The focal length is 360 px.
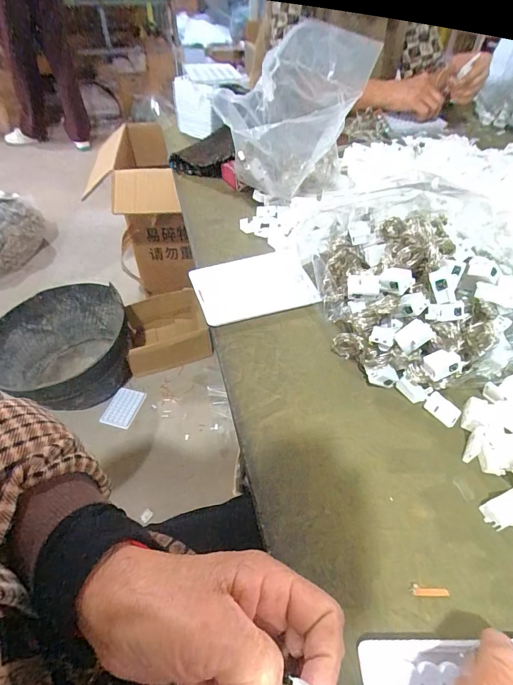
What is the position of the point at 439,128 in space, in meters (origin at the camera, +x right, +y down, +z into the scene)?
(0.407, -0.476, 0.804)

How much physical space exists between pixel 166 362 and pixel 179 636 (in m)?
1.052

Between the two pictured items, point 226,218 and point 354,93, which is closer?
point 354,93

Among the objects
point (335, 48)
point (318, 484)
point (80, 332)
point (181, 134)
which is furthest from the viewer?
point (80, 332)

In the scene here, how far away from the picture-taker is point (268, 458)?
282 millimetres

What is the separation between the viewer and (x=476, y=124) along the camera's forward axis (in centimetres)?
84.8

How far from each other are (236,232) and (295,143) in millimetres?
134

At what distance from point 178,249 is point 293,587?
3.872 feet

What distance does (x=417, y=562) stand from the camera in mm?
238

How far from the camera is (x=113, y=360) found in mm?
1039

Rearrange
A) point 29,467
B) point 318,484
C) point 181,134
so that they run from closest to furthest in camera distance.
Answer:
point 29,467
point 318,484
point 181,134

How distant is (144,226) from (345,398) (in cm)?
104.5

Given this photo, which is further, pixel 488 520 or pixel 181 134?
pixel 181 134

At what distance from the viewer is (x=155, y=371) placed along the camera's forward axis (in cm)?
118.9

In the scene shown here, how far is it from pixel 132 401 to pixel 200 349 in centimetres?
26.6

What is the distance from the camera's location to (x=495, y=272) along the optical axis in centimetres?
30.7

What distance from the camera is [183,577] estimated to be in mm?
180

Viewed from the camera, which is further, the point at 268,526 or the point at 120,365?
the point at 120,365

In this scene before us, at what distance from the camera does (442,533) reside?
0.251m

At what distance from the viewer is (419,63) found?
3.087ft

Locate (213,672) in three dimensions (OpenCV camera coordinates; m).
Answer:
(-0.018, 0.138, 0.152)

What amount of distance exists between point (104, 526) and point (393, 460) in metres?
0.213

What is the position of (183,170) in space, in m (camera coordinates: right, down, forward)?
(-0.123, -0.289, 0.607)
